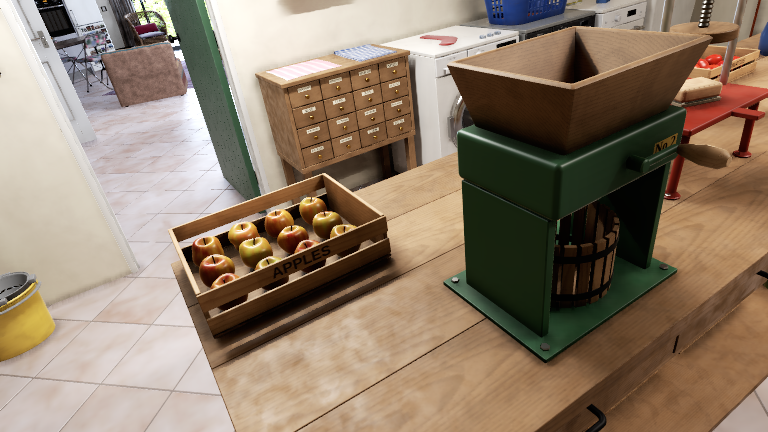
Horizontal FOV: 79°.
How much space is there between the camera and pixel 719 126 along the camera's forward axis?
3.903 feet

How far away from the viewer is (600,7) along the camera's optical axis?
9.629ft

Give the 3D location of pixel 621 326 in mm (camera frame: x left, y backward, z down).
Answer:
(-338, -662, 157)

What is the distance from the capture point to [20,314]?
2.028 meters

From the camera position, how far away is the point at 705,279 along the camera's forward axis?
722mm

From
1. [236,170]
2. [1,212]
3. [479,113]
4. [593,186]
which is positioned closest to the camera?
[593,186]

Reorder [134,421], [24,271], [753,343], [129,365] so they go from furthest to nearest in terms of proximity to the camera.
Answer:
[24,271] > [129,365] > [134,421] > [753,343]

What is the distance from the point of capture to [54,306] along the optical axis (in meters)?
2.365

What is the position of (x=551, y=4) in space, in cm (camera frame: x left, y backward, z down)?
(-101.3, -281.7, -128.0)

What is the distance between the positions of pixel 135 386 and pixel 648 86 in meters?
1.997

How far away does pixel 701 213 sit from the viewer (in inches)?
34.37

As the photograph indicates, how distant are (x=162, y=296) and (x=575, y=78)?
2219 millimetres

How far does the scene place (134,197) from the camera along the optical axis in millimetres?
3422

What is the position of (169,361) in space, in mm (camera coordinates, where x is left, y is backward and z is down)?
(887, -1925, 602)

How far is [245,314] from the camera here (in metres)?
0.758

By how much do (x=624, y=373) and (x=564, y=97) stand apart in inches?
15.28

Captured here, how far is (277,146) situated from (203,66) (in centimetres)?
64.5

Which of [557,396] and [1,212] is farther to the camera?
[1,212]

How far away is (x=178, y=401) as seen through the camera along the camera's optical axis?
5.707ft

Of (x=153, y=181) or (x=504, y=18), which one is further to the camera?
(x=153, y=181)

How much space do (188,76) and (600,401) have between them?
24.893 feet

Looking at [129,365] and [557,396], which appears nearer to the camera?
[557,396]

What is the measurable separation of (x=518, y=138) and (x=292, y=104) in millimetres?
1834
